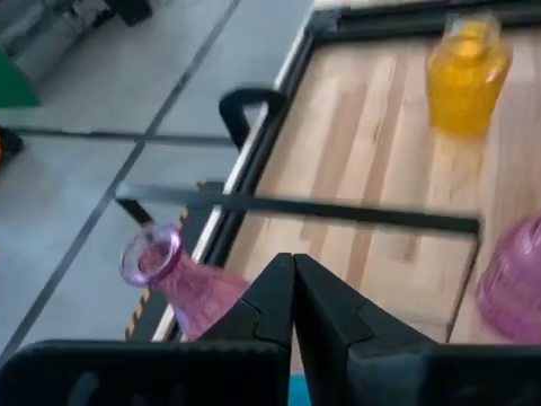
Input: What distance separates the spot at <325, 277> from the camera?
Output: 0.09 metres
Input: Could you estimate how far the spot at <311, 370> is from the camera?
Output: 0.08 metres
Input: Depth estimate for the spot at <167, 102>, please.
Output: 2.20 metres
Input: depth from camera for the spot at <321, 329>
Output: 0.07 metres
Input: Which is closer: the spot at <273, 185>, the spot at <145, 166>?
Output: the spot at <273, 185>
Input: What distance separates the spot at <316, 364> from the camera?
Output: 0.08 metres
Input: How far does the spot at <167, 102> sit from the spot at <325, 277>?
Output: 2.30 metres
